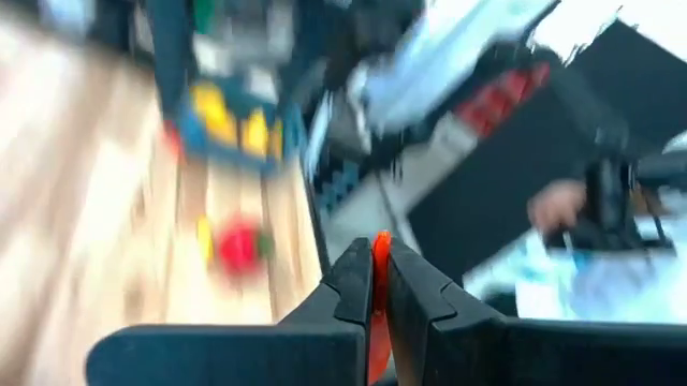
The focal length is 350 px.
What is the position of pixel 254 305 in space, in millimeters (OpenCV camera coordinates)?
(-112, 135, 430)

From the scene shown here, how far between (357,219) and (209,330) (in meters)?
2.233

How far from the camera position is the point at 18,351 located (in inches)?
10.71

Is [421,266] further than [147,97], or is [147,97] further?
[147,97]

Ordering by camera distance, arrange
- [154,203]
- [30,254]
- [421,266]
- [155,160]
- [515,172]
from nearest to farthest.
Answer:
[421,266] → [30,254] → [154,203] → [155,160] → [515,172]

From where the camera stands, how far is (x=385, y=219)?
250.2 centimetres

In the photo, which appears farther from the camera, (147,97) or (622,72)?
(622,72)

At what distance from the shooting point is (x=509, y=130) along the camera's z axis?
203.8 centimetres

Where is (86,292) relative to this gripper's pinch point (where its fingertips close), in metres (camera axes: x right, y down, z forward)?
(-0.255, 0.072, 0.215)

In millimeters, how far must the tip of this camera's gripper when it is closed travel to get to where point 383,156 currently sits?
768

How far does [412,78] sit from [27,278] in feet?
10.112

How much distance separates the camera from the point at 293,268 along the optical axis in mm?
507

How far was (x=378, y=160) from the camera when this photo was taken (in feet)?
2.857

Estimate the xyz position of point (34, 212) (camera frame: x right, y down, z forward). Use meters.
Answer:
(-0.308, 0.017, 0.341)

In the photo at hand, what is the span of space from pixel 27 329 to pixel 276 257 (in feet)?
0.890

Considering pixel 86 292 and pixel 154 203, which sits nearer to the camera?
pixel 86 292

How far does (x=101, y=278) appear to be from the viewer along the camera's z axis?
0.341m

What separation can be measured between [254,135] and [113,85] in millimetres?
216

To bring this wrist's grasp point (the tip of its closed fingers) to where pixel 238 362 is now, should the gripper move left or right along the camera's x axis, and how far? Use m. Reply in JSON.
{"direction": "left", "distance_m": 0.021}

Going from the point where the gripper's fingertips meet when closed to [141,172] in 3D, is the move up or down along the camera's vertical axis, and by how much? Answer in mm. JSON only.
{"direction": "up", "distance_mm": 50}

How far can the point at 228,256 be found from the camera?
1.335 ft

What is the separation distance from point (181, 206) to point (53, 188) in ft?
0.436

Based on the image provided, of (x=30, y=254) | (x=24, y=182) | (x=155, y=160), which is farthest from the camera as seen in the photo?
(x=155, y=160)

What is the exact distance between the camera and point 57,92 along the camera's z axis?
1.458ft

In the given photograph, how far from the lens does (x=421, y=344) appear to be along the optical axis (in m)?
0.063

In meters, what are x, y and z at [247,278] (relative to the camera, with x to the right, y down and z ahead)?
(-0.126, 0.106, 0.447)

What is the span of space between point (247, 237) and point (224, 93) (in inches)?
12.10
